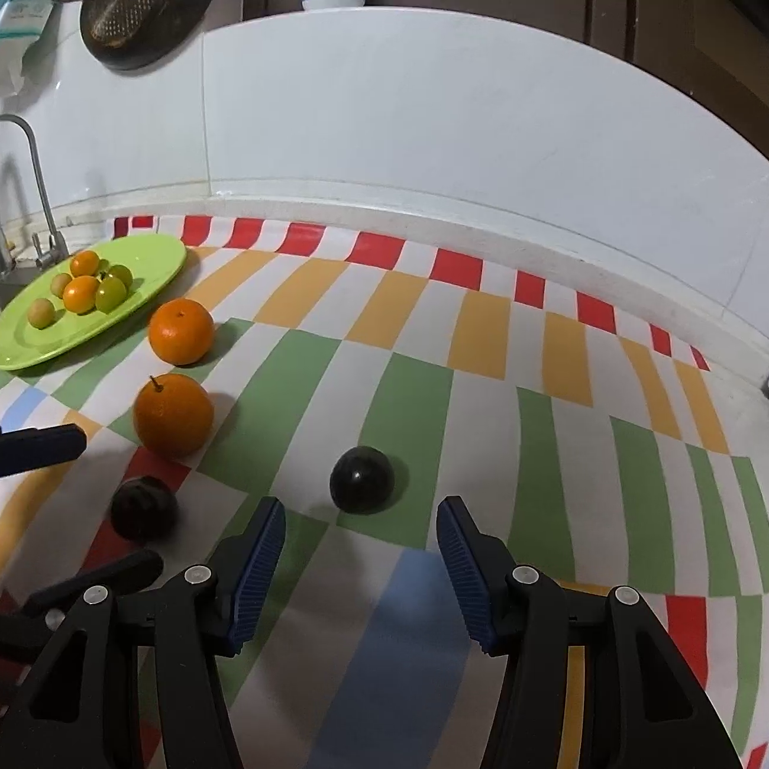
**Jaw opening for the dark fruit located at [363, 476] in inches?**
About 1.0 in.

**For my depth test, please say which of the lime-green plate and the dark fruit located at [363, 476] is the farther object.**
The lime-green plate.

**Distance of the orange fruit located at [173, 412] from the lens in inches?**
About 5.6 in.

